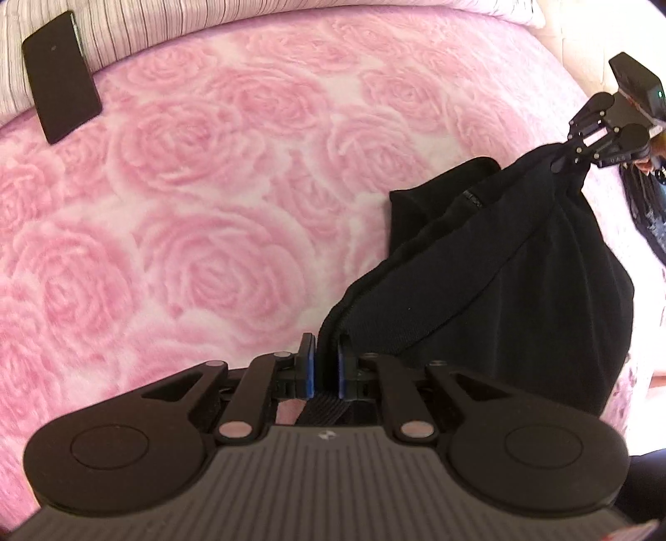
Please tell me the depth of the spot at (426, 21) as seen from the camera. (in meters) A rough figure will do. Measured from the camera, the spot at (426, 21) is 0.44 m away.
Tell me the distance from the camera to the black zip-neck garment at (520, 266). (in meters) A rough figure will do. The depth at the black zip-neck garment at (520, 266) is 0.27 m.
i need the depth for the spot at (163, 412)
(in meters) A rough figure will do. Relative to the camera, the spot at (163, 412) sits at a depth of 0.06 m.
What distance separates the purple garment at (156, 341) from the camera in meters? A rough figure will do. This image doesn't seem to have a purple garment in it.
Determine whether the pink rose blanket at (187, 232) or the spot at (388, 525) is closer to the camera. Of the pink rose blanket at (187, 232) and the spot at (388, 525), the camera is closer to the spot at (388, 525).
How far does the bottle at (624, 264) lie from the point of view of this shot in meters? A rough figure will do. I can't spot any bottle.
